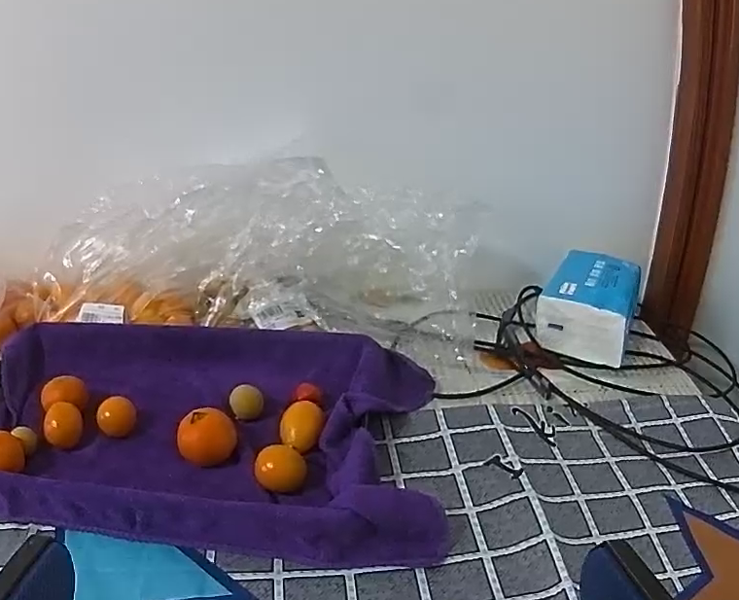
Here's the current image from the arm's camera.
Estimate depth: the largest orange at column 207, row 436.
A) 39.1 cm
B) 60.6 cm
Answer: A
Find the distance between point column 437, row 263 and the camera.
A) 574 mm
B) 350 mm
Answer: A
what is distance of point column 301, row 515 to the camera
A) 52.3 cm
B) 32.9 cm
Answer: B
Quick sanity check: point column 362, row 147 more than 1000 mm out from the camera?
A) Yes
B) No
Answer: B
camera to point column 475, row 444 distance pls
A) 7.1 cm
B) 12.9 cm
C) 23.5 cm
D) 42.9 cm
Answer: D
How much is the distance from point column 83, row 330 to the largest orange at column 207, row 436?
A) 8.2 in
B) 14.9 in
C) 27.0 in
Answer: A
